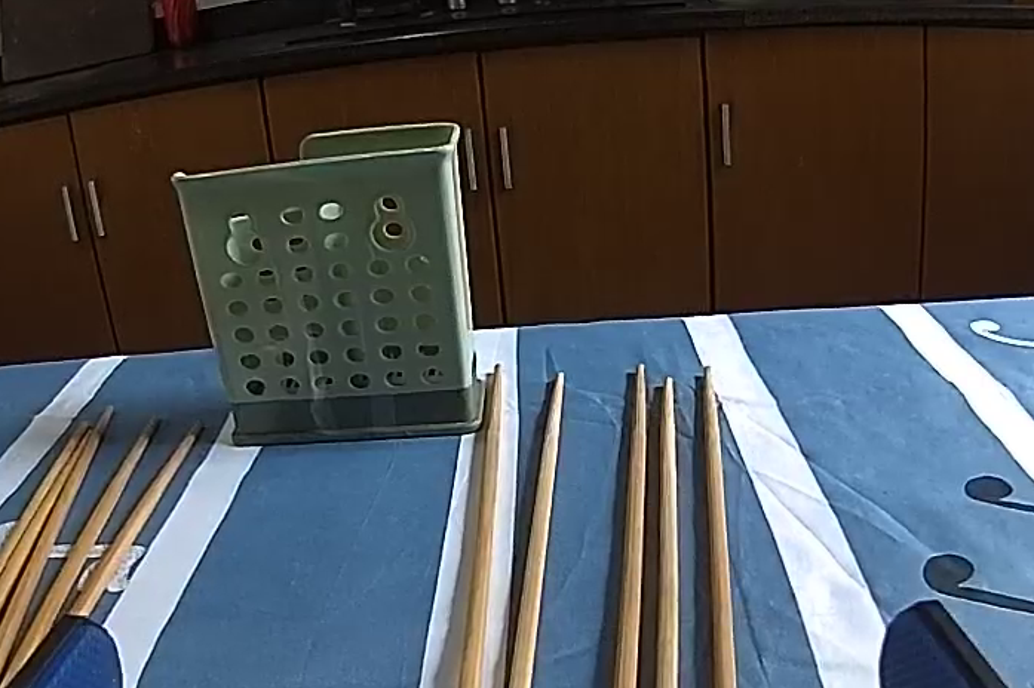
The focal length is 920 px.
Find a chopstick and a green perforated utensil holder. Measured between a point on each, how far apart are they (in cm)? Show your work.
Chopstick: at (549, 445), depth ≈ 43.0 cm
Green perforated utensil holder: at (336, 292), depth ≈ 43.0 cm
Offset across the image ≈ 12.4 cm
Depth offset = 43.0 - 43.0 = 0.0 cm
Distance = √(offset across the image² + depth offset²) = √(12.4² + 0.0²) = 12.4 cm
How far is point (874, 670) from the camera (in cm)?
27.4
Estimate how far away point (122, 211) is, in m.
1.59
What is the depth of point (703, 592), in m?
0.33
